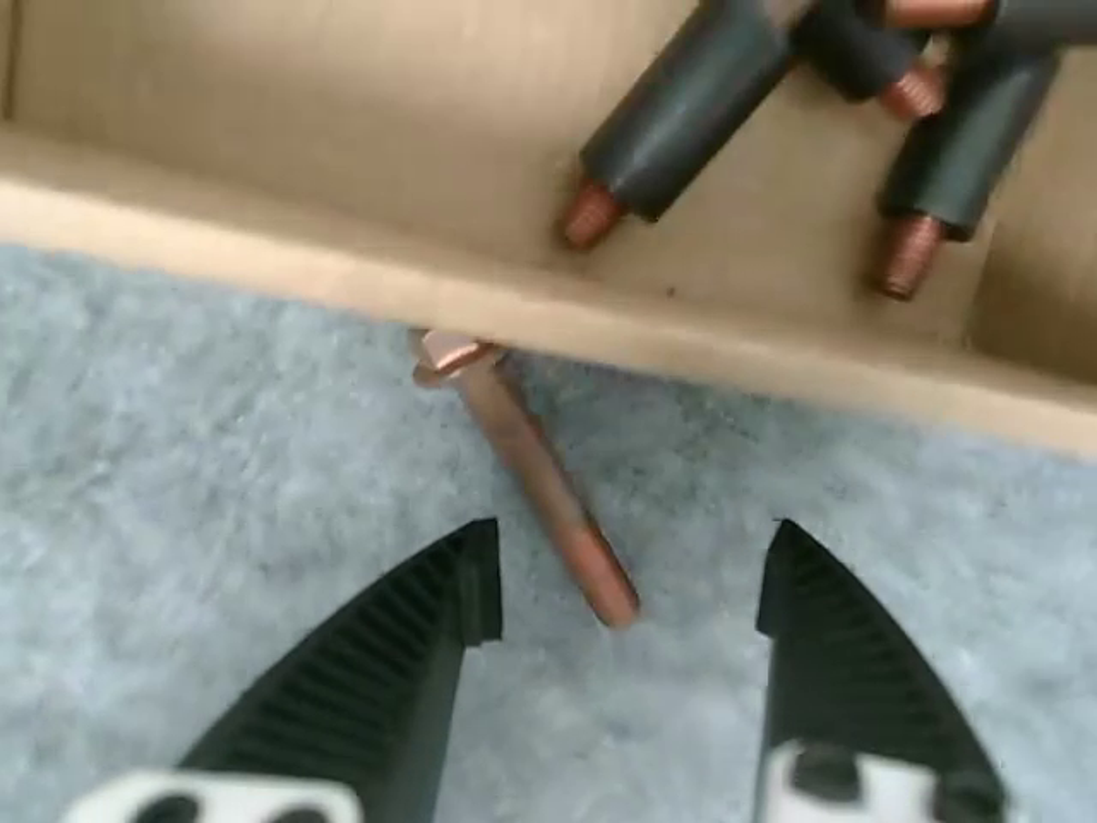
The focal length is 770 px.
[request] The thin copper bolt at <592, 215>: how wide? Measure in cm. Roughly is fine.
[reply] approximately 1 cm
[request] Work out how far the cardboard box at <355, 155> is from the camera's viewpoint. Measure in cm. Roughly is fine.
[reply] approximately 13 cm
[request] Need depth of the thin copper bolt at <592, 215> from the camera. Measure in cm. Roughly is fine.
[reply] approximately 13 cm
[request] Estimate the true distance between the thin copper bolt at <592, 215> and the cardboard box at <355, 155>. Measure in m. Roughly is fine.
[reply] approximately 0.04 m
